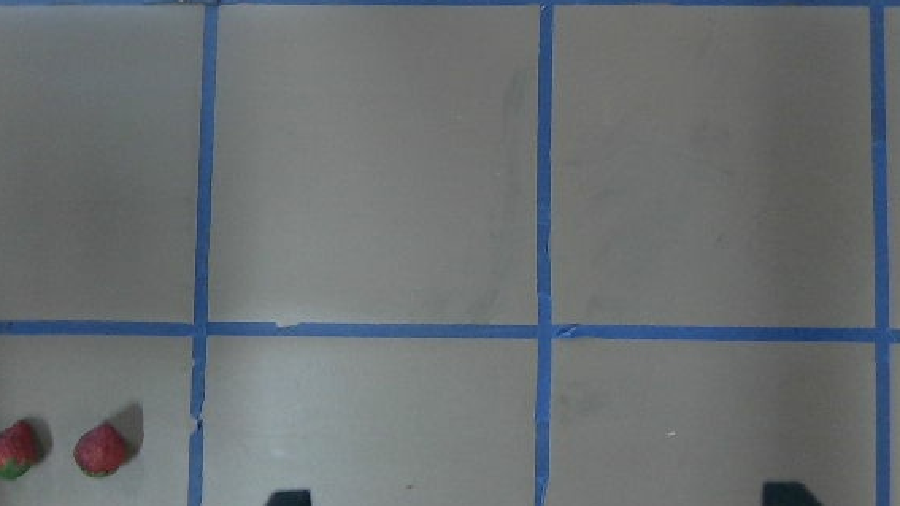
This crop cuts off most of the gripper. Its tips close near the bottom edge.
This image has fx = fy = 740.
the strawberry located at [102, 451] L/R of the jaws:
Left
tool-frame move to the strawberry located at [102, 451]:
Left: 10.5 inches, down: 4.7 inches, forward: 12.5 inches
